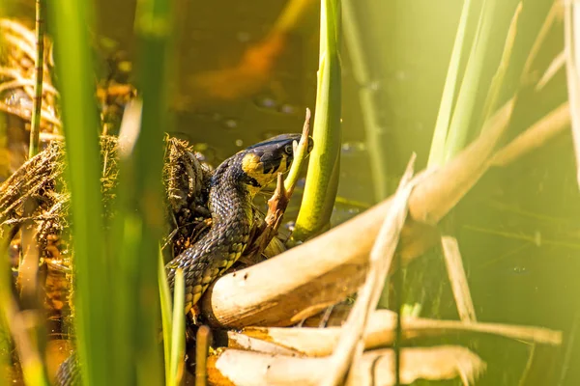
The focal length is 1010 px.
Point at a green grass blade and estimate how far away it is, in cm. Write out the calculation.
Location: (165, 316)
Opposite edges: (159, 250), (169, 384)
Size in the image = √((169 − 159)² + (384 − 250)²) = 134 px
True size ≈ 5.3 cm
Depth = focal length × true size ÷ size in the image = 1010 × 5.3 ÷ 134 = 39.9 cm
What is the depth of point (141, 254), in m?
0.318
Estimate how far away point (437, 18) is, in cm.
41.7
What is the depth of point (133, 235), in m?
0.316
